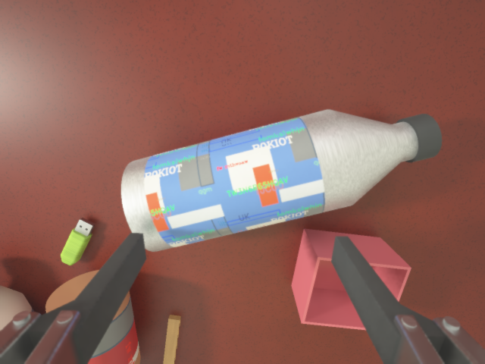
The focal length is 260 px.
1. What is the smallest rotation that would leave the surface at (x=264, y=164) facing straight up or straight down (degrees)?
29°.
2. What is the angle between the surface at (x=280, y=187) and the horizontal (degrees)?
1°.
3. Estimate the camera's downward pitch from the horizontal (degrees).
73°.
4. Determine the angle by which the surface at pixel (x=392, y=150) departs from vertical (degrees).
62°.
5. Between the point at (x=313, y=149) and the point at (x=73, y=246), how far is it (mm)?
215mm.
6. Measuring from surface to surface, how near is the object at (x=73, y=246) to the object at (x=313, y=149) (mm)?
66mm.
